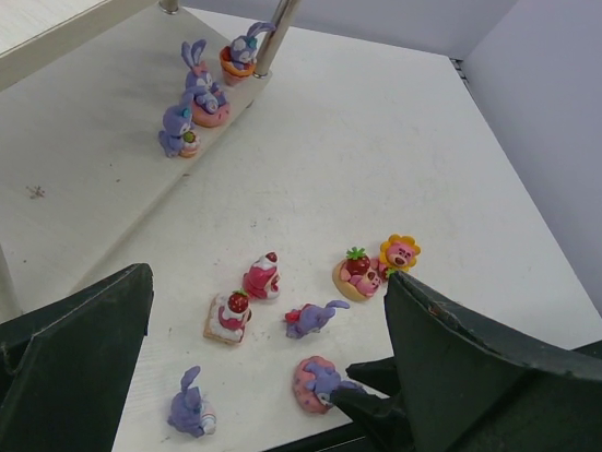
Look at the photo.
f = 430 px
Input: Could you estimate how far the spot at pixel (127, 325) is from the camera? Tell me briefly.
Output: Approximately 124 mm.
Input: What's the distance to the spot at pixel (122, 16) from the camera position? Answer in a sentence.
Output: The spot at pixel (122, 16) sits about 187 mm away.
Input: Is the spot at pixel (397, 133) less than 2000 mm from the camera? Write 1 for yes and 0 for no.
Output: 1
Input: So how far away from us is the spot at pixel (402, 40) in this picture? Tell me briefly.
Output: 987 mm, roughly.
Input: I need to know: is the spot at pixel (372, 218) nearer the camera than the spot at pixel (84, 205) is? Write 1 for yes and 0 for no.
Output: 0
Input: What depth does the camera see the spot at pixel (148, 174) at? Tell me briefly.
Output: 467 mm from the camera.
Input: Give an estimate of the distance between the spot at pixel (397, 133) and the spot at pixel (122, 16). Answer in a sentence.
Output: The distance is about 681 mm.
